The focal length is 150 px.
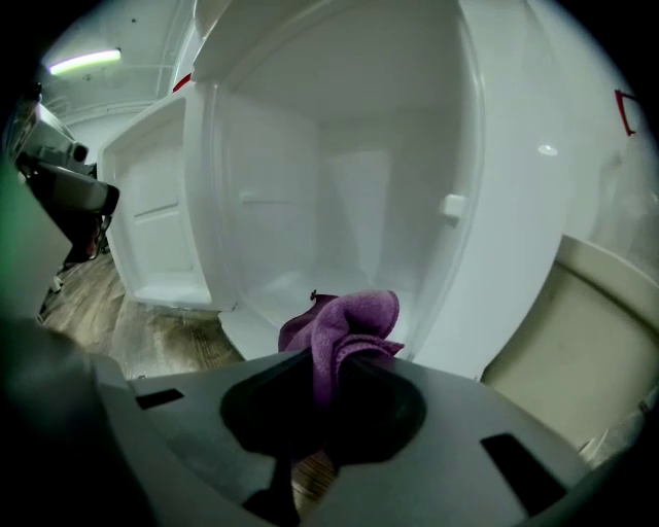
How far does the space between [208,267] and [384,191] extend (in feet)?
0.922

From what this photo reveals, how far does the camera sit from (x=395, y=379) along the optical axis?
2.38 inches

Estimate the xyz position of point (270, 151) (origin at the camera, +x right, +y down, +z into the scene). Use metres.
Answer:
(-0.089, -0.169, 0.192)

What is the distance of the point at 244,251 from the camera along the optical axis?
228mm

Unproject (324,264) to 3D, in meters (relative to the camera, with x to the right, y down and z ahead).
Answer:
(-0.011, -0.003, 0.308)

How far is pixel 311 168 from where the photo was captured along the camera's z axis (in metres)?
0.239

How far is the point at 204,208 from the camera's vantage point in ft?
0.540

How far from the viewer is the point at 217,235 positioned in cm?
19.1

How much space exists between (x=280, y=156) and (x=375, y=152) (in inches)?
5.57

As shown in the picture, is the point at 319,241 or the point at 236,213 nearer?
the point at 236,213

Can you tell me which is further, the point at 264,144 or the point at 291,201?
the point at 291,201

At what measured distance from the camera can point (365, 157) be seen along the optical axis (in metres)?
0.200

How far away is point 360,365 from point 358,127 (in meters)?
0.287

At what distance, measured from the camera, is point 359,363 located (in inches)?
3.08

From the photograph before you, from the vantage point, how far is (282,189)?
8.94 inches

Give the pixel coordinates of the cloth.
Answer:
[346,323]

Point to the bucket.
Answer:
(578,341)

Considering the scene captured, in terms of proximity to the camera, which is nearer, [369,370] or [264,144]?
[369,370]

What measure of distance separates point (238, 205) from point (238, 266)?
3.73 inches
